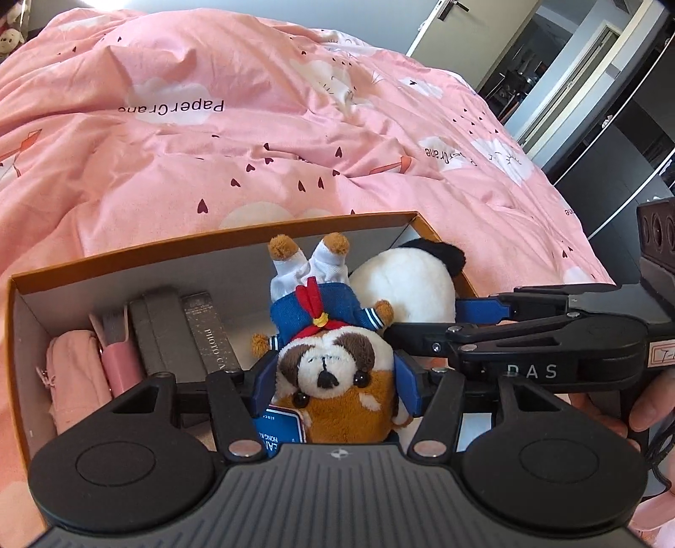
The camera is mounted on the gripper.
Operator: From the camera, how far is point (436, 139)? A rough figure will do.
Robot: approx. 56 centimeters
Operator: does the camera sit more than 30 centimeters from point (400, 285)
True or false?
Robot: false
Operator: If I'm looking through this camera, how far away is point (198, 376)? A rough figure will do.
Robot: approx. 15 centimeters
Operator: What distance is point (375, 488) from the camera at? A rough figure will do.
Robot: approx. 5 centimeters
